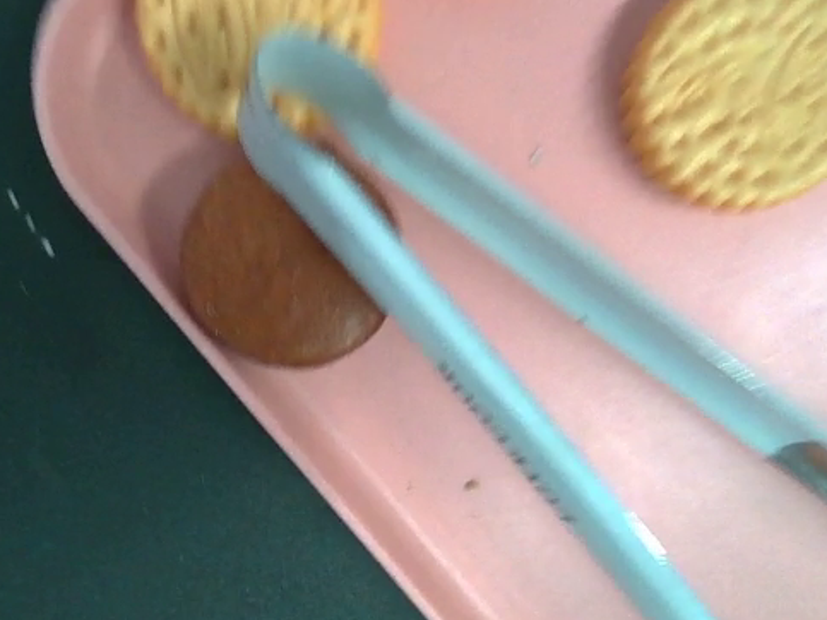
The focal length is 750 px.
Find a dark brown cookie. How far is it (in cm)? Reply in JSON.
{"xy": [276, 264], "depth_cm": 14.4}
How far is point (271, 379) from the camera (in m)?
0.164
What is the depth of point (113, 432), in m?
0.172
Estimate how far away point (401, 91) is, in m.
0.156
